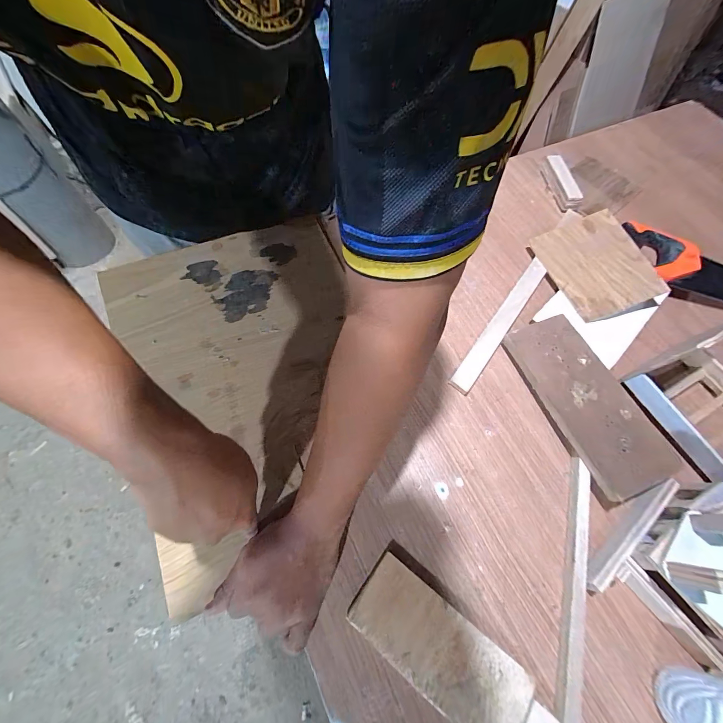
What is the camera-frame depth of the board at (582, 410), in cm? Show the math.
Edge pixels: (534, 323), (650, 488)
Actual size parallel to the image plane ≈ 26.2 cm
Apparent size = √((650 - 534)² + (488 - 323)²) = 202 px
Focal length ≈ 330 px
Distance from the camera = focal length × actual size / apparent size = 330 × 26.2 / 202 = 42.8 cm
